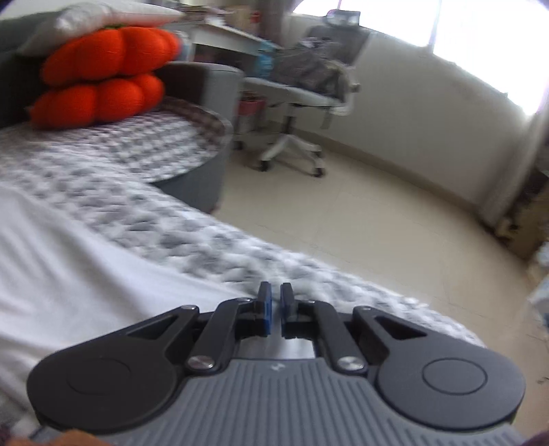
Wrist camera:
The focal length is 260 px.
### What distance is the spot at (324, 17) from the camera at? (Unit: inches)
approx. 49.6in

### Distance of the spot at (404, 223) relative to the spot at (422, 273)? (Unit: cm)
approx. 39.6cm

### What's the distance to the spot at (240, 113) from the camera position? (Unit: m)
approx. 1.723m

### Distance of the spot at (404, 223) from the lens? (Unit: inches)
approx. 48.6in

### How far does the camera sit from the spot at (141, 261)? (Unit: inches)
approx. 6.1in

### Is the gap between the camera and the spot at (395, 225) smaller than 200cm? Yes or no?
yes

